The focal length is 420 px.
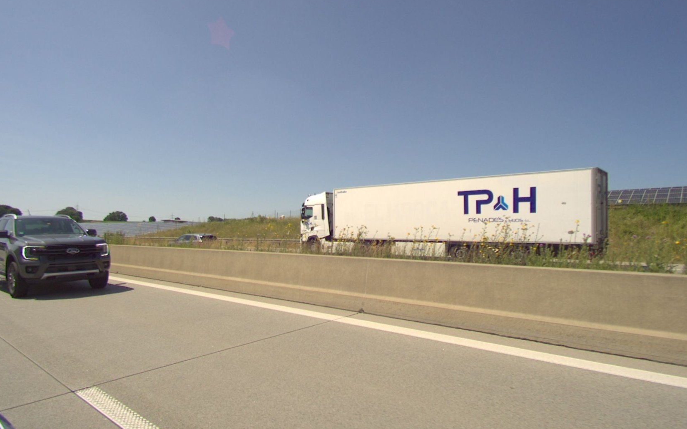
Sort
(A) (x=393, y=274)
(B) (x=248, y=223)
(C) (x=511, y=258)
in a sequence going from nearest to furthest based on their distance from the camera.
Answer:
1. (C) (x=511, y=258)
2. (A) (x=393, y=274)
3. (B) (x=248, y=223)

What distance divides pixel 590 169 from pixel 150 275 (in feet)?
53.7

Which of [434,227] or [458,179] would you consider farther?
[458,179]

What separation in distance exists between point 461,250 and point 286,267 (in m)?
3.41

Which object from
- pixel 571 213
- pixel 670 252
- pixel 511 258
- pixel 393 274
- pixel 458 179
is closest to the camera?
pixel 670 252

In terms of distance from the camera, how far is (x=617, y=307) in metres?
4.76

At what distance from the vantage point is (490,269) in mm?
5740

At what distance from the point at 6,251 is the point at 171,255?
5063mm

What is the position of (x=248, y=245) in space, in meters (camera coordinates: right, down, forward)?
(-2.40, 0.78, 10.44)

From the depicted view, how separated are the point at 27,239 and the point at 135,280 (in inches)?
140

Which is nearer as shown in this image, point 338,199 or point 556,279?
point 556,279

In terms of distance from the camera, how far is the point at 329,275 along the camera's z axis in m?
7.54

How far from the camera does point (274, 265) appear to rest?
861cm

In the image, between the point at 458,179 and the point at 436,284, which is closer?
the point at 436,284

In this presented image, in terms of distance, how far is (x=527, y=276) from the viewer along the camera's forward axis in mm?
5469

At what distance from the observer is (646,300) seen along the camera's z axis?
464 cm

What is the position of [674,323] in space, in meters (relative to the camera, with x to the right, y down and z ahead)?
(3.49, 1.12, 4.46)

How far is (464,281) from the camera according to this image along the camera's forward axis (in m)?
5.96

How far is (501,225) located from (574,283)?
2.03 metres

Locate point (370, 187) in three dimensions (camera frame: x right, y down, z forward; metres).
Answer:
(1.51, -1.45, 23.23)

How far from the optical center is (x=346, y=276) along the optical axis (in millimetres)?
7327

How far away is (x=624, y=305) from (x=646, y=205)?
1285cm

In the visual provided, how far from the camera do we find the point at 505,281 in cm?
559
